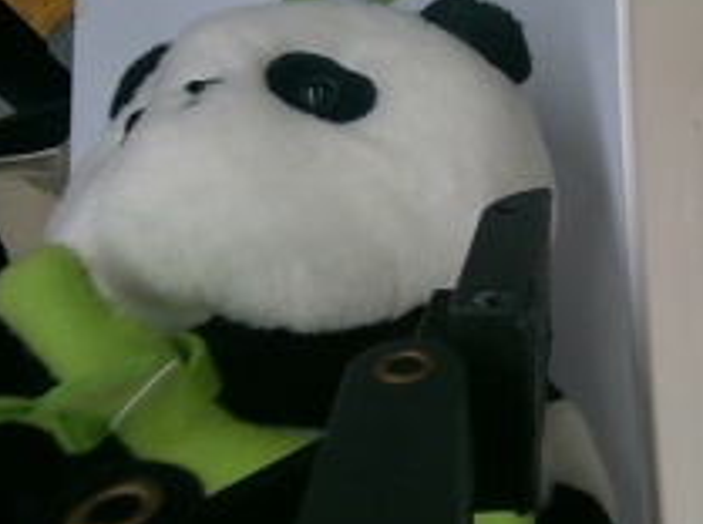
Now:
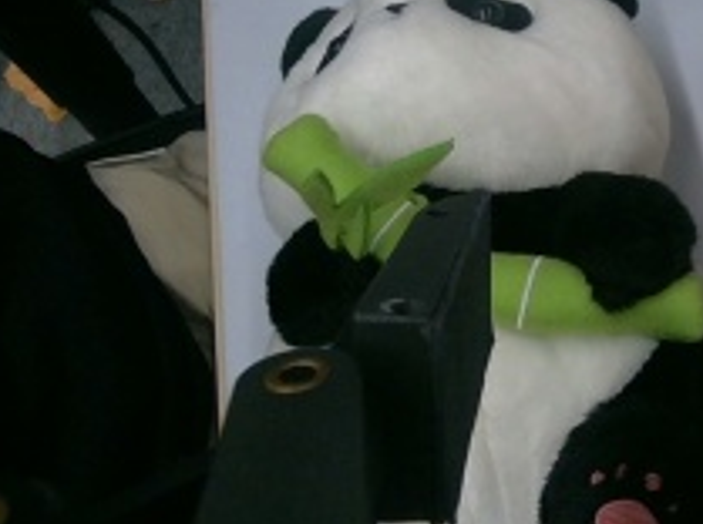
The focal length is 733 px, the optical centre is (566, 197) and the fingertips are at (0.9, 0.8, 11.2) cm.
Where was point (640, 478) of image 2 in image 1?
out of view
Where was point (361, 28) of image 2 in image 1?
[148, 116]
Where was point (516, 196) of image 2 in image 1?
[329, 338]
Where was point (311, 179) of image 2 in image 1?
[35, 341]
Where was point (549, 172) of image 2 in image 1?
[374, 309]
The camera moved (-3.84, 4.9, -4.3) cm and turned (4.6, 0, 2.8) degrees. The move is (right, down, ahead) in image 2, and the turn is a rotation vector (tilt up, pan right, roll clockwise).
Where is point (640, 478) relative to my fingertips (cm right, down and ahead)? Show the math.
Same point in image 1: out of view, so can't triangulate
Depth by eye ≈ 14.7 cm
Right of the camera = (x − centre x) × depth / focal length = (640 − 566) × 14.7 / 733 = 1.5 cm
Down from the camera = (y − centre y) × depth / focal length = (478 − 197) × 14.7 / 733 = 5.6 cm
From the fingertips = (right, down, depth) − fingertips = (1.5, 5.6, 14.7) − (0.9, 0.8, 11.2) = (0.6, 4.8, 3.5) cm
Between the fingers? no
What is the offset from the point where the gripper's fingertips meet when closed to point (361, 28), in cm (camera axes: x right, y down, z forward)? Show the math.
Same point in image 1: (148, 116)
Lens distortion: small
Corrected for the turn = (148, 116) rotated by (-4.6, 0, -2.8) degrees = (148, 196)
Shift in x = 148 − 361 = -213 px
Pixels from centre = 148 − 566 = -418 px
Depth = (focal length × move right − pixels from centre × move ahead) / shift = (733 × (-3.84) − (-418) × (-4.3)) / (-213) = (-2814.72 − 1797.4) / (-213) = -4612.12 / (-213) = 21.7 cm
Right of the camera = (x − centre x) × depth / focal length = (361 − 566) × 21.7 / 733 = -6.1 cm
Down from the camera = (y − centre y) × depth / focal length = (28 − 197) × 21.7 / 733 = -5.0 cm
From the fingertips = (right, down, depth) − fingertips = (-6.1, -5.0, 21.7) − (0.9, 0.8, 11.2) = (-7.0, -5.8, 10.5) cm
Between the fingers? no
